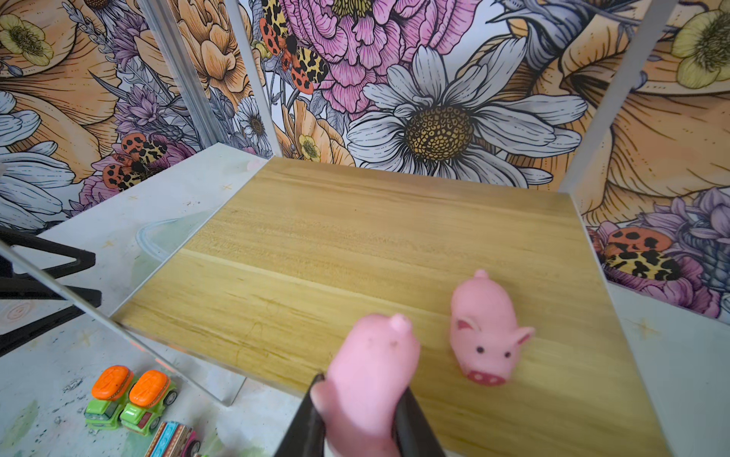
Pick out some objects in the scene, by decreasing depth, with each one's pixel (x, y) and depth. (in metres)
1. green orange toy truck: [110, 392]; 0.256 m
2. green orange toy truck: [154, 391]; 0.253 m

